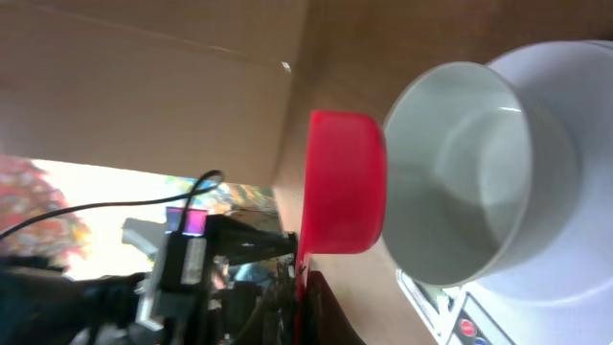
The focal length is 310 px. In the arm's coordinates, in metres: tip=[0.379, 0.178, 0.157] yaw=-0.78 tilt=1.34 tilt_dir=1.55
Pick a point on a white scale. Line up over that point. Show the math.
White scale: at (546, 300)
Spot straight below the gripper: (591, 287)
Gap right in the picture: about -0.022 m
Gap up in the picture: about -0.006 m
Picture right, in the arm's axes = (cos(yaw), sin(yaw)) = (cos(-0.78), sin(-0.78)) = (0.711, -0.703)
Picture up, in the arm's axes = (-sin(yaw), cos(yaw)) = (0.703, 0.711)
Move = gap right * picture right + gap up * picture up = -0.022 * (0.711, -0.703) + (-0.006) * (0.703, 0.711) = (-0.020, 0.011) m
New position = tip + move = (0.379, 0.178) + (-0.020, 0.011) = (0.359, 0.189) m
Distance to move = sqrt((-0.020)^2 + 0.011^2) = 0.023 m
Lined up to begin with (within 0.02 m)? 0.023 >= 0.02, so no
